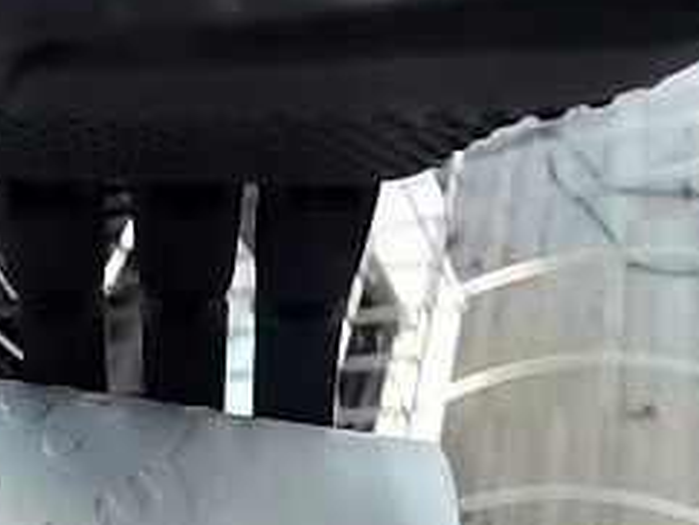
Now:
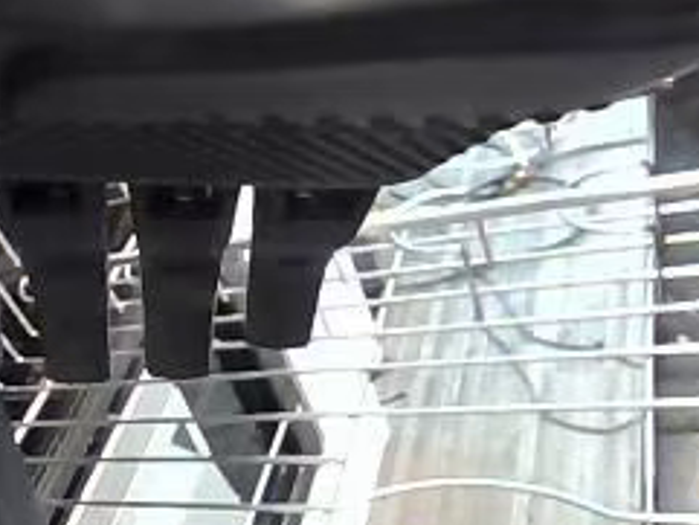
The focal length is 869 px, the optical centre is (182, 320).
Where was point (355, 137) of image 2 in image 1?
on the gripper
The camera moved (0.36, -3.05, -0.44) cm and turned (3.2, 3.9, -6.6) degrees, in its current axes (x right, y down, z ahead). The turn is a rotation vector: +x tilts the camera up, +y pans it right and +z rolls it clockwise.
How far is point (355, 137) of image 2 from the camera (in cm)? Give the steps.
Same point in image 1: it moves with the camera, so can't triangulate
Estimated depth ≈ 7.6 cm
